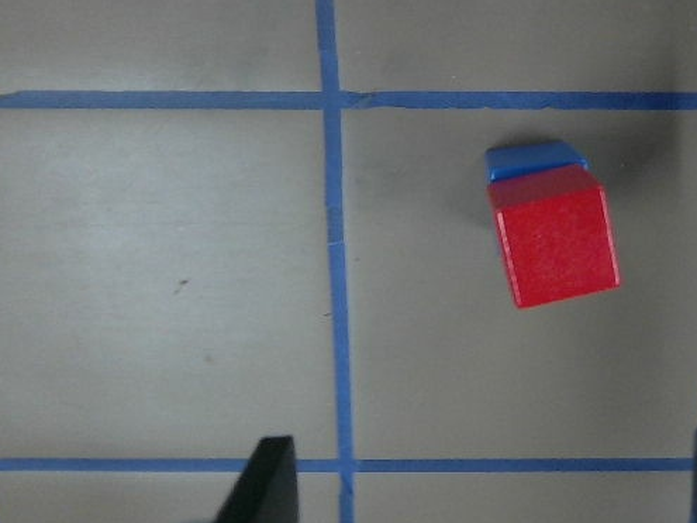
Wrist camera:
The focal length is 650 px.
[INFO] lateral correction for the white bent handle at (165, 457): Not in frame
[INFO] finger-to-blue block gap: 0.203 m
